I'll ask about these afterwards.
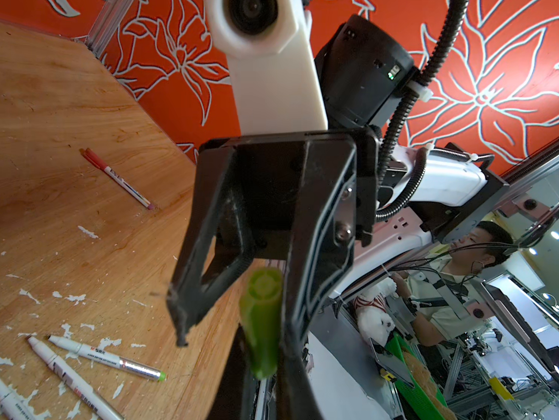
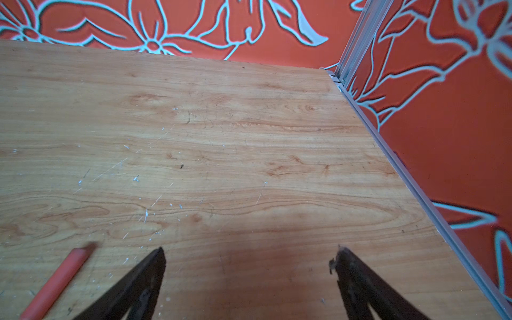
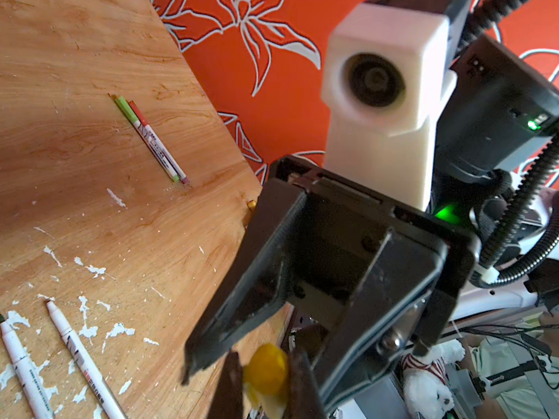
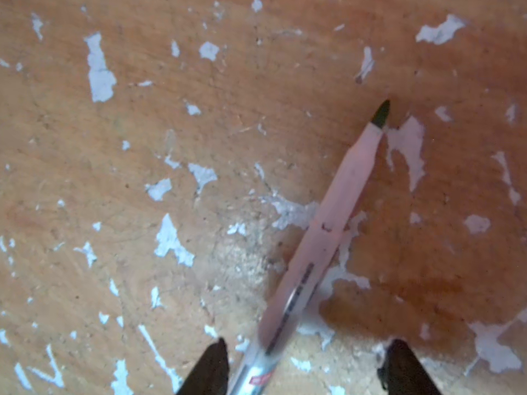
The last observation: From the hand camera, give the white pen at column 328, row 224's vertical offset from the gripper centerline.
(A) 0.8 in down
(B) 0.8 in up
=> (B) 0.8 in up
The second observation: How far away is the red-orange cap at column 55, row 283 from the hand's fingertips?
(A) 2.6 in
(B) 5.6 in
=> (B) 5.6 in
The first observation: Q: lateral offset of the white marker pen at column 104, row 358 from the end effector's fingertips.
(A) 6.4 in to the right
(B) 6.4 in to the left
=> (B) 6.4 in to the left
